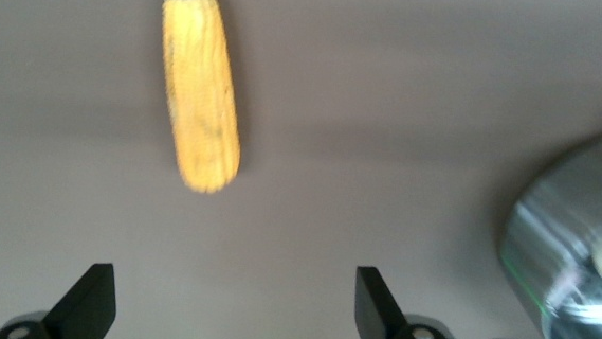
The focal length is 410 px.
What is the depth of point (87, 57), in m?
0.34
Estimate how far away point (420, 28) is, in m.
0.32
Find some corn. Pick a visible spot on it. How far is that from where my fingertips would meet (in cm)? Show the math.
Where the fingertips would meet: pixel (239, 275), depth ≈ 16.4 cm
Corn: pixel (201, 101), depth ≈ 29.4 cm
Ahead = object depth - fingertip depth = 29.4 - 16.4 = 13.0 cm
Right of the fingertips ≈ -3.5 cm
Down from the fingertips ≈ -7.8 cm
Total distance = sqrt(ahead^2 + right^2 + down^2) = sqrt(13.0^2 + (-3.5)^2 + (-7.8)^2) = 15.6 cm
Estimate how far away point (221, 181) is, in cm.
33.0
